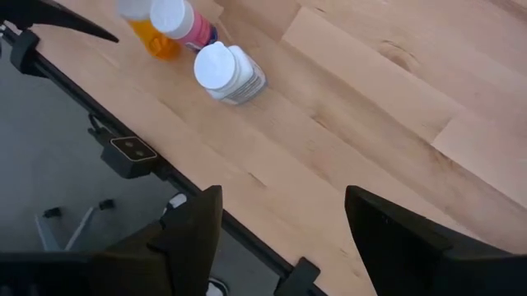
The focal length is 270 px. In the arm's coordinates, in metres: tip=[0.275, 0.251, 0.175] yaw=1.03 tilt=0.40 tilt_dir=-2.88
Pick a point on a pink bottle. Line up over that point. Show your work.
Pink bottle: pixel (176, 20)
Spot straight below the gripper: (324, 153)
Gap right in the image ≈ -0.128 m
Gap up in the image ≈ 0.126 m
Image right, in the arm's axes = (cos(yaw), sin(yaw)) = (cos(1.03), sin(1.03)) = (0.515, 0.857)
Image up, in the arm's axes = (-sin(yaw), cos(yaw)) = (-0.857, 0.515)
Move = gap right * image right + gap up * image up = -0.128 * (0.515, 0.857) + 0.126 * (-0.857, 0.515) = (-0.174, -0.045) m
Goal = tip + move = (0.275, 0.251) + (-0.174, -0.045) = (0.101, 0.206) m
Length of the move = sqrt((-0.174)^2 + (-0.045)^2) = 0.180 m
Already lined up (within 0.02 m)? 0.180 >= 0.02, so no
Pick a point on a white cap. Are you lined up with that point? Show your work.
White cap: pixel (215, 62)
Spot straight below the gripper: (324, 153)
Gap right in the image ≈ -0.086 m
Gap up in the image ≈ 0.083 m
Image right, in the arm's axes = (cos(yaw), sin(yaw)) = (cos(1.03), sin(1.03)) = (0.515, 0.857)
Image up, in the arm's axes = (-sin(yaw), cos(yaw)) = (-0.857, 0.515)
Move = gap right * image right + gap up * image up = -0.086 * (0.515, 0.857) + 0.083 * (-0.857, 0.515) = (-0.115, -0.031) m
Goal = tip + move = (0.275, 0.251) + (-0.115, -0.031) = (0.160, 0.220) m
Length of the move = sqrt((-0.115)^2 + (-0.031)^2) = 0.119 m
Lined up (within 0.02 m)? 0.119 >= 0.02, so no
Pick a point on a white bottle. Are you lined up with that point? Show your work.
White bottle: pixel (229, 74)
Spot straight below the gripper: (324, 153)
Gap right in the image ≈ -0.074 m
Gap up in the image ≈ 0.072 m
Image right, in the arm's axes = (cos(yaw), sin(yaw)) = (cos(1.03), sin(1.03)) = (0.515, 0.857)
Image up, in the arm's axes = (-sin(yaw), cos(yaw)) = (-0.857, 0.515)
Move = gap right * image right + gap up * image up = -0.074 * (0.515, 0.857) + 0.072 * (-0.857, 0.515) = (-0.100, -0.026) m
Goal = tip + move = (0.275, 0.251) + (-0.100, -0.026) = (0.175, 0.225) m
Length of the move = sqrt((-0.100)^2 + (-0.026)^2) = 0.103 m
Lined up (within 0.02 m)? 0.103 >= 0.02, so no
